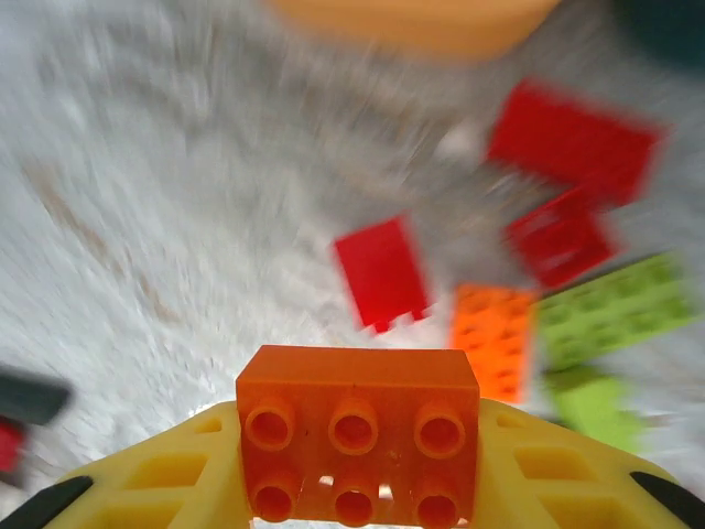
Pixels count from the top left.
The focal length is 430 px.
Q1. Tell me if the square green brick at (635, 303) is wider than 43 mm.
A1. no

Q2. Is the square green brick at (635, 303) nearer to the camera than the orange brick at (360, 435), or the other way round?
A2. Of the orange brick at (360, 435) and the square green brick at (635, 303), the shallower in depth is the orange brick.

